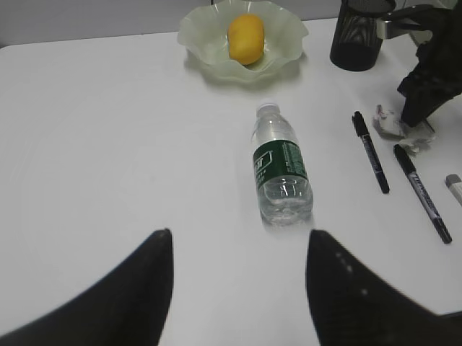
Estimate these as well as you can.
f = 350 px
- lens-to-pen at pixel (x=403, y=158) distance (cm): 46.2
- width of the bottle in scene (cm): 5.5
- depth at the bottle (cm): 37.5
